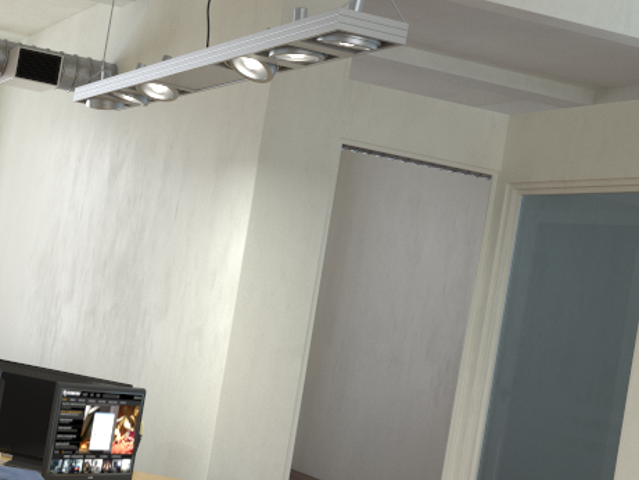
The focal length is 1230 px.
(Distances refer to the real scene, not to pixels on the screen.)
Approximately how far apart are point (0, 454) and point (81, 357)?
3438mm

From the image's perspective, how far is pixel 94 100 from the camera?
7.30 meters

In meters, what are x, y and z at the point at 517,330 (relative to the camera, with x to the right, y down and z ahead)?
(1.22, 0.59, 8.84)

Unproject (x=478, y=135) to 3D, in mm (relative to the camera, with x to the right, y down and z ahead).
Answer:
(1012, -705, 9057)

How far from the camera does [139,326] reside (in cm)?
938

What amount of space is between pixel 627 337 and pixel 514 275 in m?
1.07

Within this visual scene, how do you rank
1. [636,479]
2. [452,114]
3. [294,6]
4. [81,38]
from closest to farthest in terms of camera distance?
[636,479]
[294,6]
[452,114]
[81,38]

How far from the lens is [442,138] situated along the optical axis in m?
8.92

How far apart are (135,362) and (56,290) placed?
82.1 inches

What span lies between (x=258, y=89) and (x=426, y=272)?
6597 millimetres

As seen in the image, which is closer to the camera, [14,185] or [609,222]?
[609,222]

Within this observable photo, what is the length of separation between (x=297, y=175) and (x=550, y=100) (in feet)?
17.0

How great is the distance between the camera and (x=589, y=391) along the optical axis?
8.23 metres

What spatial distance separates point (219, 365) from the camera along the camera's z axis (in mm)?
8186

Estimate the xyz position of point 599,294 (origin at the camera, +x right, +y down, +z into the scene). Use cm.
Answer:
(160, 33, 831)

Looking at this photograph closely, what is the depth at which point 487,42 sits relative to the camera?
11.5 meters

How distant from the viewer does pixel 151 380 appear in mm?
9023

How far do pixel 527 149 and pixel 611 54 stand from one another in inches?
115

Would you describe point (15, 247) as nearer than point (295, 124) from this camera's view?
No

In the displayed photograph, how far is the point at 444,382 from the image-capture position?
14085 mm

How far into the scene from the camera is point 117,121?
1052 cm

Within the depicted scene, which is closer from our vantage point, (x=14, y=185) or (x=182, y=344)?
(x=182, y=344)

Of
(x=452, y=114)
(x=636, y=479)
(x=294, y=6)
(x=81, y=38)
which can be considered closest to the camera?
(x=636, y=479)
